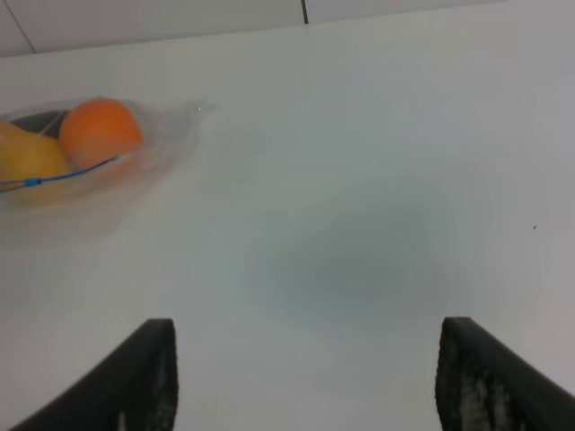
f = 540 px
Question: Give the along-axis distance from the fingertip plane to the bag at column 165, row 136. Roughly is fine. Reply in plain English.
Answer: Counting only the direction the gripper points, the bag at column 165, row 136 is ahead of the jaw tips by 0.41 m.

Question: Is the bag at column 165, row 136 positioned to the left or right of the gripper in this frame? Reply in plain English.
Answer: The lateral correction needed for the bag at column 165, row 136 is to the left.

